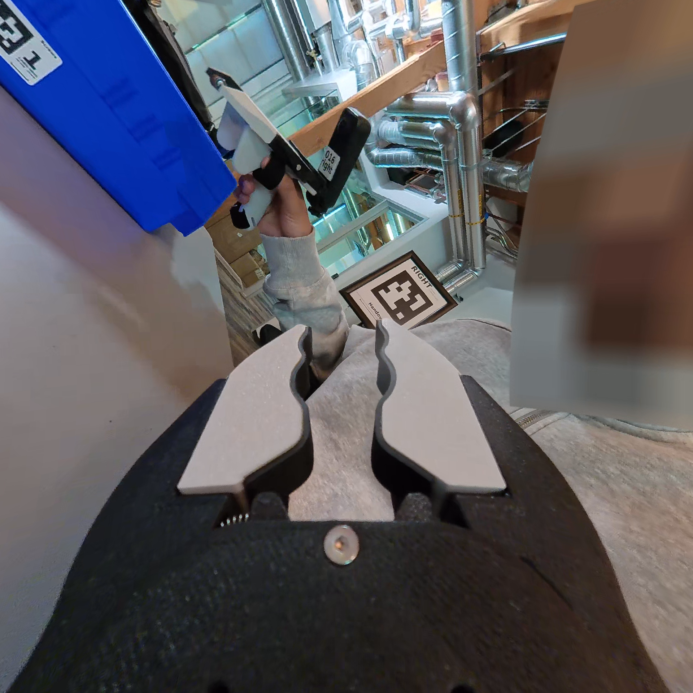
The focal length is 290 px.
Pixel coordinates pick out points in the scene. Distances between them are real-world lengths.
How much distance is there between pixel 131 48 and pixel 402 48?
416.5cm

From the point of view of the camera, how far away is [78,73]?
21.1 centimetres

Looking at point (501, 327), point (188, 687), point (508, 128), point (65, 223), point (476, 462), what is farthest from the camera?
point (508, 128)

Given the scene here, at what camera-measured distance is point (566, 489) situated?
2.45 inches

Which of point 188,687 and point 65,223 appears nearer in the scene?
point 188,687

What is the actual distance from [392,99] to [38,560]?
333.8 centimetres

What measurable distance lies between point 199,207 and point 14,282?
19.2cm

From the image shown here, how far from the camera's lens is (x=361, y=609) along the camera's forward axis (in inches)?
1.69

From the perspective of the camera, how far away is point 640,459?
22.9 cm

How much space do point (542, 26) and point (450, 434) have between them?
3128 mm

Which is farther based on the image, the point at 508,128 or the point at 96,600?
the point at 508,128

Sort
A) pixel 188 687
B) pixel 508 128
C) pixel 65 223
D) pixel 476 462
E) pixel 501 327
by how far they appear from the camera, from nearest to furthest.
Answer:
pixel 188 687 → pixel 476 462 → pixel 65 223 → pixel 501 327 → pixel 508 128

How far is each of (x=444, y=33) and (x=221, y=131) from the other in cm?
280.0

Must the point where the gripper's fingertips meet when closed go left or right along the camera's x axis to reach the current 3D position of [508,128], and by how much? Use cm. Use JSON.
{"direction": "right", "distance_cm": 152.6}

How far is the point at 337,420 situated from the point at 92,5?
1.224 ft

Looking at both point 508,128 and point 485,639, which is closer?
point 485,639

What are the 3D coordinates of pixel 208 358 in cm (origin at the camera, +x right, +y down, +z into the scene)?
(-12.1, 1.0, 25.3)

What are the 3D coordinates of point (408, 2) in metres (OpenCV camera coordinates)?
(0.459, -2.551, 2.157)

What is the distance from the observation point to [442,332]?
1.256ft

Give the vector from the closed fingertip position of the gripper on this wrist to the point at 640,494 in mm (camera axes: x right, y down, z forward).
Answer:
(217, 118, 69)

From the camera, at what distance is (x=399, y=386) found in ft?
0.294

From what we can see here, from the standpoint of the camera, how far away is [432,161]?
308.4 cm

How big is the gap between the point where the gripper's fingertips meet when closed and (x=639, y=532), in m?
0.248

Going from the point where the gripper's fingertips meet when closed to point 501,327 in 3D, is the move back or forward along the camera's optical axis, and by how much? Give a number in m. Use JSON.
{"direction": "forward", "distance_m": 0.220}

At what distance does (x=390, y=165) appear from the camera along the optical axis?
3668 millimetres

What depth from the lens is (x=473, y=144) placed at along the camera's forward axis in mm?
2271

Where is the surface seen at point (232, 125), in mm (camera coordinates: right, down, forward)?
(-129, -251, 330)
